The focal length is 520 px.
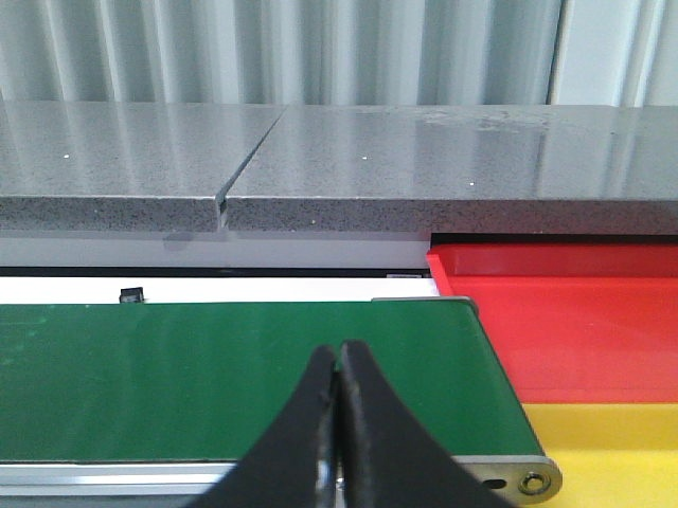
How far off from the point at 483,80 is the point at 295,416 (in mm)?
1069

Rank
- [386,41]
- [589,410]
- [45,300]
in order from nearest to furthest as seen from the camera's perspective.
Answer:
[589,410], [45,300], [386,41]

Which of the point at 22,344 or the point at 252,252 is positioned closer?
the point at 22,344

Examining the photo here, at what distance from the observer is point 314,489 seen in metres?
0.063

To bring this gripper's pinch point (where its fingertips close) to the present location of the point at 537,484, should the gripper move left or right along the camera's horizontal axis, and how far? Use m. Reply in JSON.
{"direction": "right", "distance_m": 0.094}

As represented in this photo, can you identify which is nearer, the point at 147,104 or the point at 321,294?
the point at 321,294

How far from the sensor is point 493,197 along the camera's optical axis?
1.732 ft

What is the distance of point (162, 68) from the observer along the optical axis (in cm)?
107.4

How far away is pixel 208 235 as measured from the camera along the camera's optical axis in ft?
1.826

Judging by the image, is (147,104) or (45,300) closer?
(45,300)

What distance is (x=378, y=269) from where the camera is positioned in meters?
0.579

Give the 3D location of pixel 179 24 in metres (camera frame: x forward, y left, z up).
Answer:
(1.060, 0.315, 0.437)

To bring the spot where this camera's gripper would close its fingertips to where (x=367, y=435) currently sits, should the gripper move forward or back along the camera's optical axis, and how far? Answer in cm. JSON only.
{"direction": "back", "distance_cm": 3.9}

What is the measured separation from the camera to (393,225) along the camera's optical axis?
53.9 centimetres

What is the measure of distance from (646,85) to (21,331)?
1.115m

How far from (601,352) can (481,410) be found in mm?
211

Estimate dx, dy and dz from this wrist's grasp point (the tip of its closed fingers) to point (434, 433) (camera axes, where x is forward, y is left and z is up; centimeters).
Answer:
(15.2, -4.8, -6.6)

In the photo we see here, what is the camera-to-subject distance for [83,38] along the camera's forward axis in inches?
42.57

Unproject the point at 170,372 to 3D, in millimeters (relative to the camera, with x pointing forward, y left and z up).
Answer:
(315, 100, -78)

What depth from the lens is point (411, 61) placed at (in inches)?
40.88

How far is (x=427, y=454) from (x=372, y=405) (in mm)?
15

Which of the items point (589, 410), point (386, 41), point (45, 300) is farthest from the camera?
point (386, 41)

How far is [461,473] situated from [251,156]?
2.128ft

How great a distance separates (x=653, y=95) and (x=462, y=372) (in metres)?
0.976

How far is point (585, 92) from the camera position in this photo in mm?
1036

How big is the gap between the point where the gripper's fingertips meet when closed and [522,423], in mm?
194

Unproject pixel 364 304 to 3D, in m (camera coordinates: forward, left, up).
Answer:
(0.386, -0.022, -0.046)
